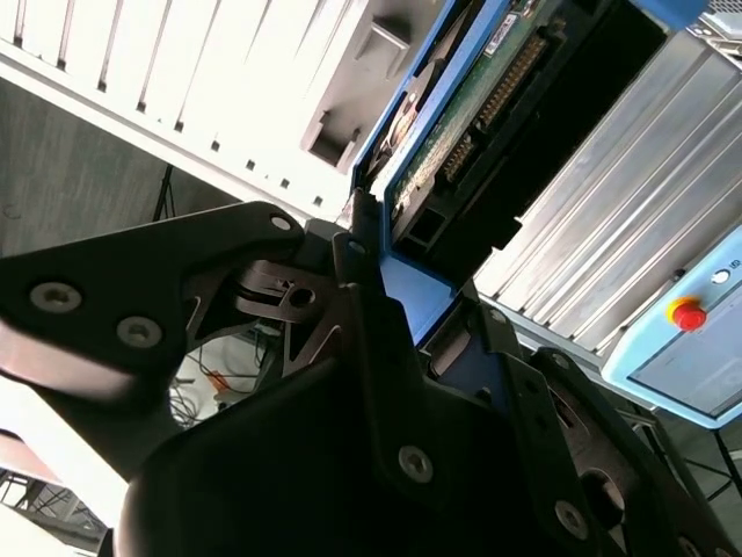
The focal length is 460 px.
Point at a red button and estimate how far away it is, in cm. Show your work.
Pixel: (688, 317)
Edges: (678, 298), (694, 330)
Apparent size = √((694 − 678)² + (330 − 298)²) = 36 px
Real size ≈ 3.7 cm
Distance from the camera = focal length × real size / apparent size = 460 × 3.7 / 36 = 47.3 cm
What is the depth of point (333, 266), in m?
0.110
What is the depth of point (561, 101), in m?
0.104
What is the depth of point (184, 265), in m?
0.084
